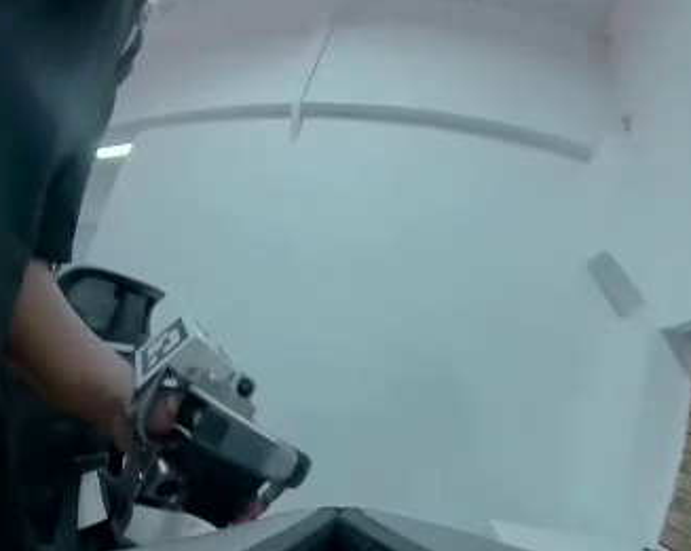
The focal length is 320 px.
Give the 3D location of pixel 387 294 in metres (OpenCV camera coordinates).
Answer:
(0.149, 0.064, 1.127)

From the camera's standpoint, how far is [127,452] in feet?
0.65

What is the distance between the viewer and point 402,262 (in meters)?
1.16

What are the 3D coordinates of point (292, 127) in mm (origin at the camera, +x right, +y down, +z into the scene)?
(-240, -695, 1491)

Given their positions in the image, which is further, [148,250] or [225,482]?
[148,250]

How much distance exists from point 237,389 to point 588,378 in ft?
3.74

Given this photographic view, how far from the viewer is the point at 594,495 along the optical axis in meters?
0.71

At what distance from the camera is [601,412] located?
0.83 m

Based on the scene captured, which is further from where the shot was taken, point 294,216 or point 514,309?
point 294,216

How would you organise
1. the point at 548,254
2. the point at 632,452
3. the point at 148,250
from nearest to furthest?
the point at 632,452 → the point at 548,254 → the point at 148,250

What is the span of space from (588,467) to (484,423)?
401 millimetres

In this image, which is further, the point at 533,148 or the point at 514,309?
the point at 533,148

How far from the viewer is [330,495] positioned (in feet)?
2.93

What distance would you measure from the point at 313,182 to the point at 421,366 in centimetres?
85.4

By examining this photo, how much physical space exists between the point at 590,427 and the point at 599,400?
0.326 ft

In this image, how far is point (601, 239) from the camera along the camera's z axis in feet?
3.23

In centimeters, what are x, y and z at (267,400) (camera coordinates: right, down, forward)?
(-28.5, 43.8, 106.3)

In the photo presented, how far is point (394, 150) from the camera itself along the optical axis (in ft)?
4.38

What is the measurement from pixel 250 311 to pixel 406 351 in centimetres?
60.8

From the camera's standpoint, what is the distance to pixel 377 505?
85.3 centimetres

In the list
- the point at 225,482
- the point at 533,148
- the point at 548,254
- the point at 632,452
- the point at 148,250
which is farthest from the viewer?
the point at 148,250

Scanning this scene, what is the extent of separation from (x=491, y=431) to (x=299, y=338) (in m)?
0.74

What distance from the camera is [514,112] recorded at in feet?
4.16
